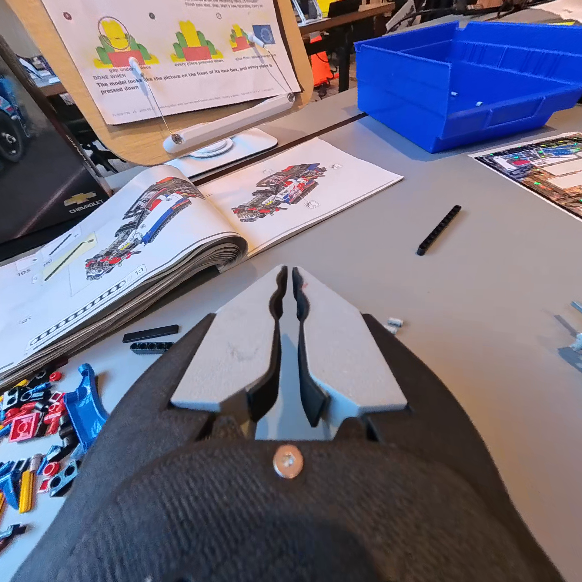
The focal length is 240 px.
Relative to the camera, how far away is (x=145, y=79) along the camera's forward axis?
11.71 inches

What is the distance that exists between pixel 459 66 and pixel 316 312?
0.668m

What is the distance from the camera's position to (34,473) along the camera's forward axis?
0.157 metres

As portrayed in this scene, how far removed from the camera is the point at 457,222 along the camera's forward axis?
0.261 m

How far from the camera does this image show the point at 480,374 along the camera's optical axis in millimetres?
164

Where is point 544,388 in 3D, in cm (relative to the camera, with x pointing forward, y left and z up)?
(15.4, -16.0, -6.1)

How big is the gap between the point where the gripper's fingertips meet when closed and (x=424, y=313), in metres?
0.123

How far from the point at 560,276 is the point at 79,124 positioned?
207.5cm

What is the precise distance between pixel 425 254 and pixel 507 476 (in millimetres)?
173

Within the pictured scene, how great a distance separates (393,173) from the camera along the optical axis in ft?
1.119

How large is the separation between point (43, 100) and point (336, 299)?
443mm

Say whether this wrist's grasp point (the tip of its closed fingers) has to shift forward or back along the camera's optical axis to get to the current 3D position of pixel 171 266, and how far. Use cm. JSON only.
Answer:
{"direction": "forward", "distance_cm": 6.3}

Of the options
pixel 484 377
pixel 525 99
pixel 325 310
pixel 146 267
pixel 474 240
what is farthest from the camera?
pixel 525 99

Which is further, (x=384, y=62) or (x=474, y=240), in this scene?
(x=384, y=62)

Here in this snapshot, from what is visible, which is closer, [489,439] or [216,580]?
[216,580]

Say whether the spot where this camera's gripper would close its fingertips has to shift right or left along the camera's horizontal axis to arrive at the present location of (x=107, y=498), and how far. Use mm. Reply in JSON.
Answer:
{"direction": "left", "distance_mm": 36}

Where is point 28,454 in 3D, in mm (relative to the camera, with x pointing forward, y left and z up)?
(165, 177, -111)

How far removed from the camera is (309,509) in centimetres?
4.4

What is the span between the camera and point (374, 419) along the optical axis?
61 mm

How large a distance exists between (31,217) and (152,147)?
204 mm

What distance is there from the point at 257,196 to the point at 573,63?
46.1cm

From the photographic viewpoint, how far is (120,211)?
291mm

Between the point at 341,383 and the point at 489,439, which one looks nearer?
the point at 341,383

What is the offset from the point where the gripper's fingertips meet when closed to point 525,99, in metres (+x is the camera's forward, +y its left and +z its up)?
(0.164, -0.304, 0.232)

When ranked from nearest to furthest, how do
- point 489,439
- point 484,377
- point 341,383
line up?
point 341,383 → point 489,439 → point 484,377

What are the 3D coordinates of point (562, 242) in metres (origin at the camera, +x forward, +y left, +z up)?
(0.226, -0.252, 0.045)

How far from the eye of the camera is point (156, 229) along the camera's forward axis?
0.806 ft
